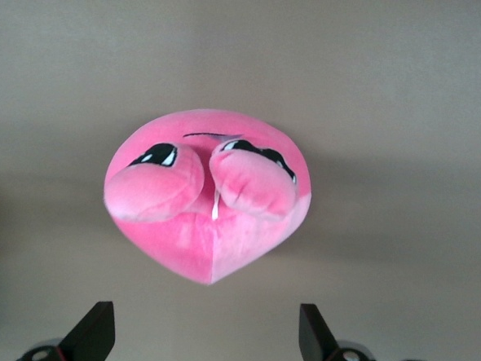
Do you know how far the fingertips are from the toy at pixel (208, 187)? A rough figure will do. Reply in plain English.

Measured from the fingertips, the toy at pixel (208, 187) is 8 centimetres away.

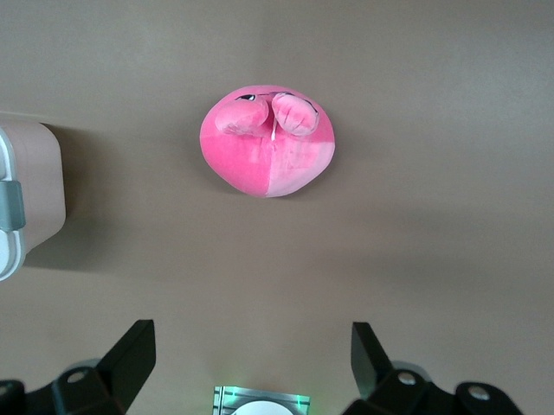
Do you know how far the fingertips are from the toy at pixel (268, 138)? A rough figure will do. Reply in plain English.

Measured from the fingertips, the toy at pixel (268, 138) is 27 centimetres away.

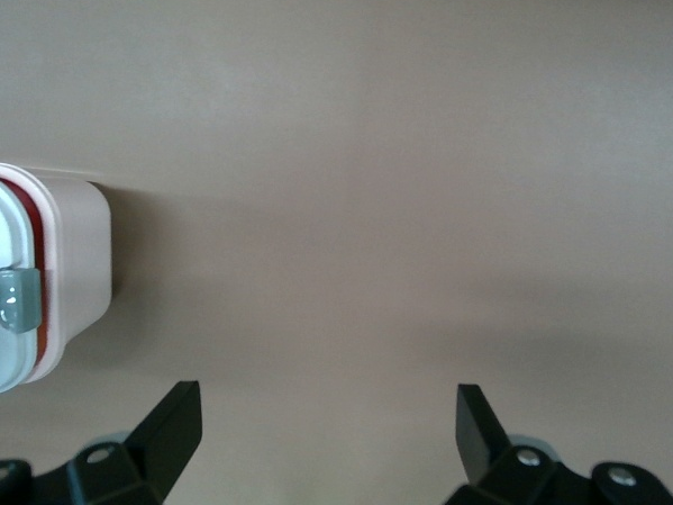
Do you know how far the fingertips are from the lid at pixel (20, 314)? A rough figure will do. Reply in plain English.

Measured from the fingertips, the lid at pixel (20, 314) is 41 centimetres away.

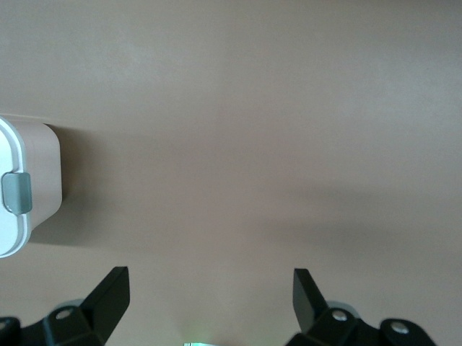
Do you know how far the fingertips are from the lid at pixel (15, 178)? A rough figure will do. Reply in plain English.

Measured from the fingertips, the lid at pixel (15, 178) is 40 centimetres away.

